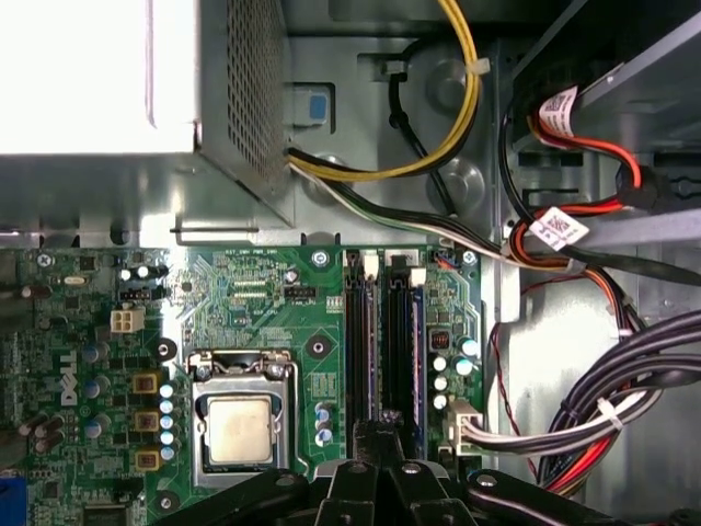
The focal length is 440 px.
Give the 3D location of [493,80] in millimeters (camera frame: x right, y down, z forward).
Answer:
(74, -97, 221)

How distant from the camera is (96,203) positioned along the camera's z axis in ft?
0.409

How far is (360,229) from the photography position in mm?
222

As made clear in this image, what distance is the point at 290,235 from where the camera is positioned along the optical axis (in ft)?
0.723

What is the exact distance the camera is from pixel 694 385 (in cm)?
23.8

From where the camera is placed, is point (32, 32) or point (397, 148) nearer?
point (32, 32)

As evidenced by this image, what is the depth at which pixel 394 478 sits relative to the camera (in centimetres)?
10.9

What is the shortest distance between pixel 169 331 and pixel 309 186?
10.0cm

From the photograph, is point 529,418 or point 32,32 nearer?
point 32,32

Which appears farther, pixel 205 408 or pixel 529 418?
pixel 529 418

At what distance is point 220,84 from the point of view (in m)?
0.083

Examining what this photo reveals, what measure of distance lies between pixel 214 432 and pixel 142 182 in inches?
5.85

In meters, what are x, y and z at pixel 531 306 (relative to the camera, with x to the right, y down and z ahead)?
(0.098, 0.020, 0.231)

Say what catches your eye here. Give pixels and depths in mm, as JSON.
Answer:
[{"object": "black socket rails", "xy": [364, 350], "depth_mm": 208}, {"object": "white connector", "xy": [464, 423], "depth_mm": 190}, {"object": "processor socket", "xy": [242, 427], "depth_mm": 206}]

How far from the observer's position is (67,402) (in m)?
0.209

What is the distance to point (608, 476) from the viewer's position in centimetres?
23.6

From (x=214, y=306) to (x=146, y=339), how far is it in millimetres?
37

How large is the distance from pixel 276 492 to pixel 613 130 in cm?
19.2
